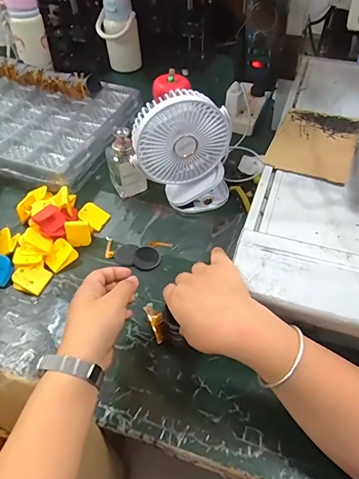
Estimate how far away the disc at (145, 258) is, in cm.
58.1
